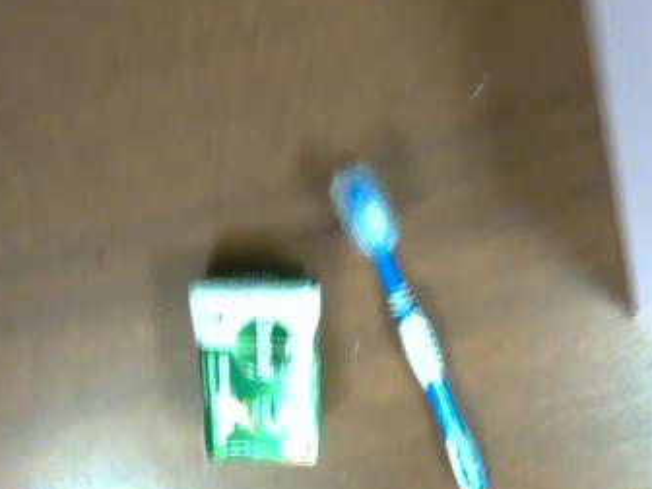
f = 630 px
How wide does the green-and-white soap pack measure in millimetres? Leave out the unit. 52
